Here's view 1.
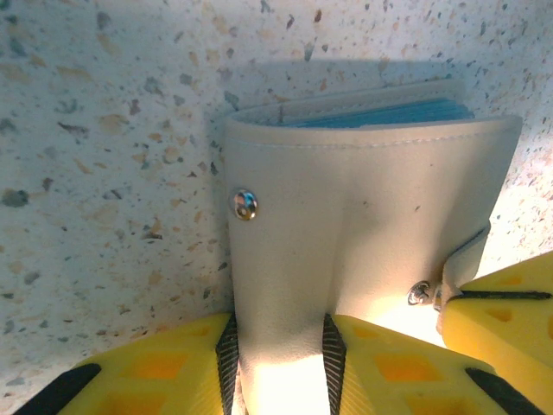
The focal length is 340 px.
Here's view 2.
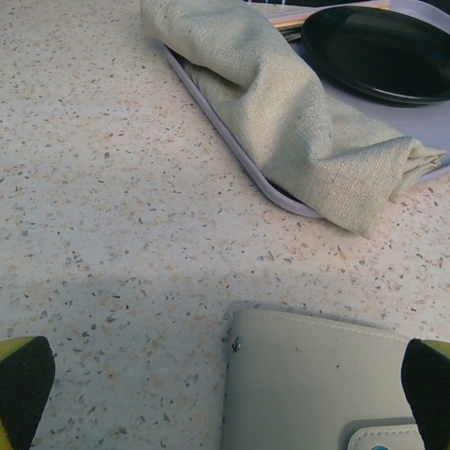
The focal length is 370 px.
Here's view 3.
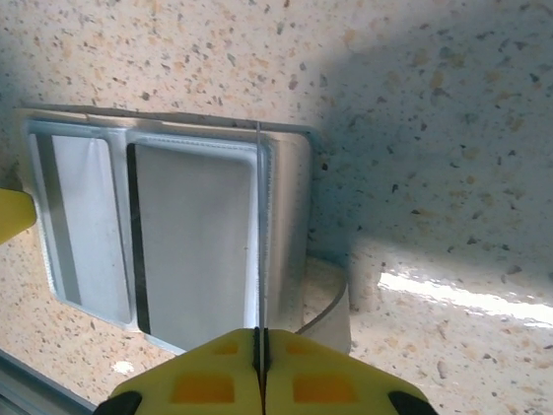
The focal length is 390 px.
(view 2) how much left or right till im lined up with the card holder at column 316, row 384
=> 0.039m to the right.
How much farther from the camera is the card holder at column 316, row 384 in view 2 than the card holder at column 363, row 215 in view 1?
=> 0.084m.
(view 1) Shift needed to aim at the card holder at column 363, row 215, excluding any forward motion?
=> 0.018m to the right, 0.037m up.
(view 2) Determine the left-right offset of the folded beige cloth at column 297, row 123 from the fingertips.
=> 0.039m to the right.
